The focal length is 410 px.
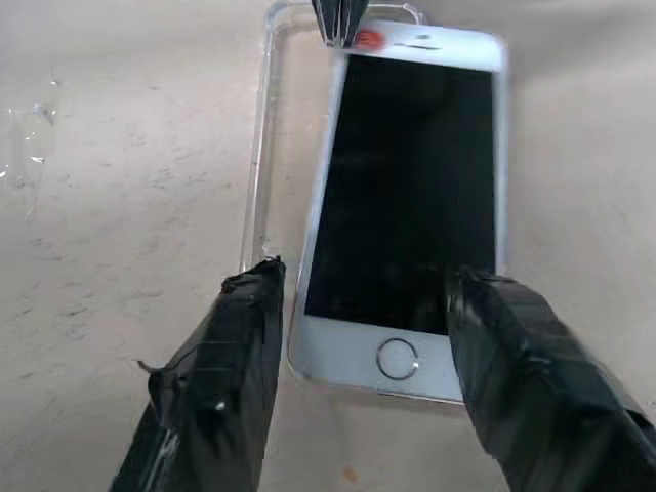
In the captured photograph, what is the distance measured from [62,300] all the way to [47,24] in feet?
0.38

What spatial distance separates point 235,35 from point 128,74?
4.2cm

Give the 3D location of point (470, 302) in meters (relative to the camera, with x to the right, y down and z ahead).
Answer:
(0.030, 0.012, 0.083)

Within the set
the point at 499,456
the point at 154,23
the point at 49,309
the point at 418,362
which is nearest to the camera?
the point at 499,456

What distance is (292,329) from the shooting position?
0.10m

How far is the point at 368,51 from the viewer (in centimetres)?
13.3

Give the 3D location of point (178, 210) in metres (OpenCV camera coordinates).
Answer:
(-0.047, -0.011, 0.131)

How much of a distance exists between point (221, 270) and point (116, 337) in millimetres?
36

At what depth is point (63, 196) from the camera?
133mm

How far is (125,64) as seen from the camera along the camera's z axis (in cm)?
15.1

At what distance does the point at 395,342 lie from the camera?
0.326ft

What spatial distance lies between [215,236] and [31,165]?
72 millimetres

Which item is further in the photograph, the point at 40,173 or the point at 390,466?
the point at 40,173

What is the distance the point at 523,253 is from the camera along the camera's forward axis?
0.401 ft

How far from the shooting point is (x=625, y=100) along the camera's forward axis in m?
0.14

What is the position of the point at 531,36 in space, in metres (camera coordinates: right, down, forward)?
(0.077, -0.078, 0.151)

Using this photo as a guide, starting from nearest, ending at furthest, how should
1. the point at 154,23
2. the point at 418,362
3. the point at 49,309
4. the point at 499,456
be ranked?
1. the point at 499,456
2. the point at 418,362
3. the point at 49,309
4. the point at 154,23

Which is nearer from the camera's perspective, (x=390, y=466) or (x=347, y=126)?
(x=390, y=466)

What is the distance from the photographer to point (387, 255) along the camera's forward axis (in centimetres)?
11.0

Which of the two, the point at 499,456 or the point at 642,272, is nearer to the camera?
the point at 499,456

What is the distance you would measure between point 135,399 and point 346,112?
0.346 feet

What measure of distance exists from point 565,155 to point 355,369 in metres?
0.10

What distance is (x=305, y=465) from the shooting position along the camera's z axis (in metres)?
0.10
